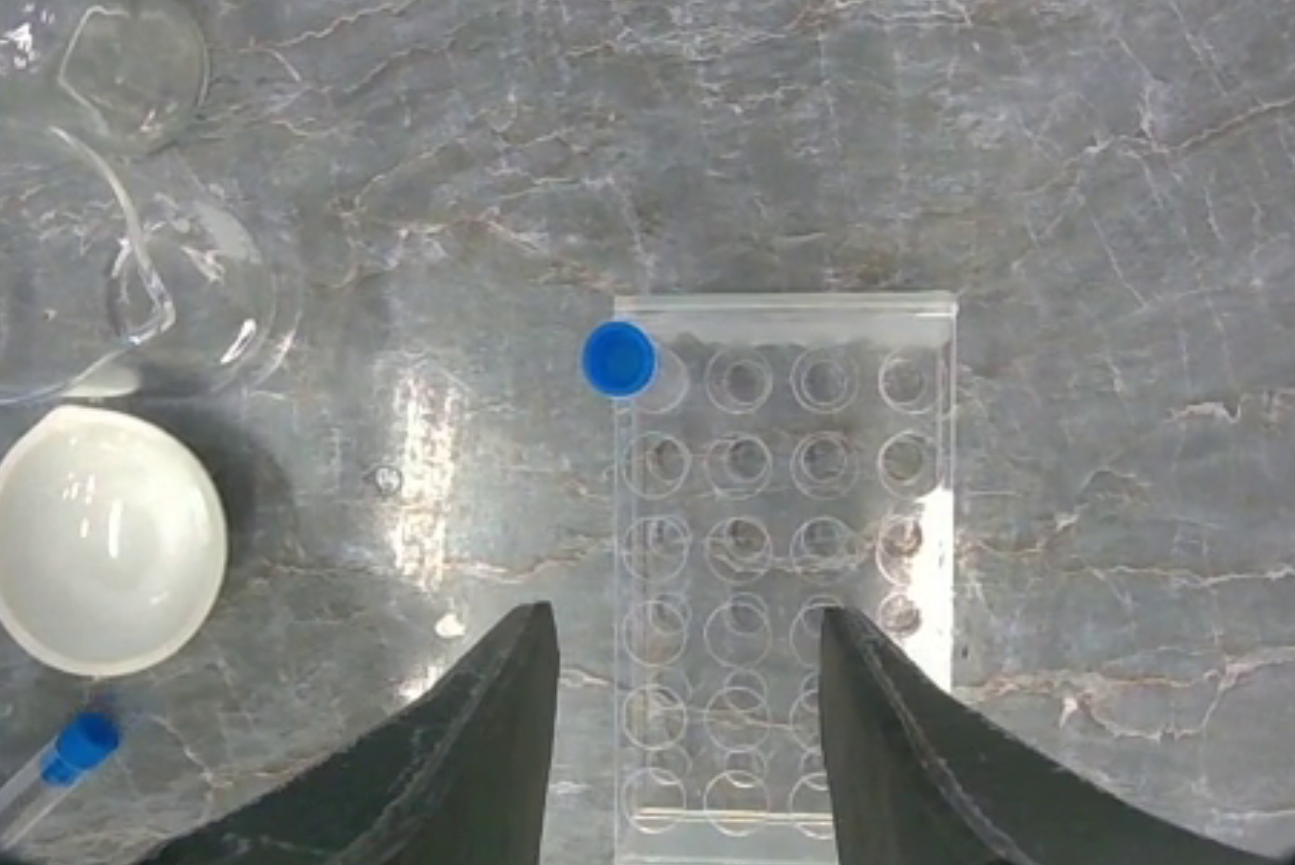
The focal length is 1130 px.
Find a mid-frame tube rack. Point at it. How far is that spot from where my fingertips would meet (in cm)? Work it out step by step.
Where the fingertips would meet: pixel (685, 631), depth: about 14.9 cm
Mid-frame tube rack: pixel (779, 616), depth: about 28.1 cm
Ahead = object depth - fingertip depth = 28.1 - 14.9 = 13.2 cm
Right of the fingertips: about 2.2 cm
Down from the fingertips: about 1.5 cm
Straight-line distance = sqrt(ahead^2 + right^2 + down^2) = sqrt(13.2^2 + 2.2^2 + 1.5^2) = 13.5 cm
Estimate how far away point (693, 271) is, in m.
0.28
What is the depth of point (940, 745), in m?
0.10
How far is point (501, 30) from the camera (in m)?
0.28
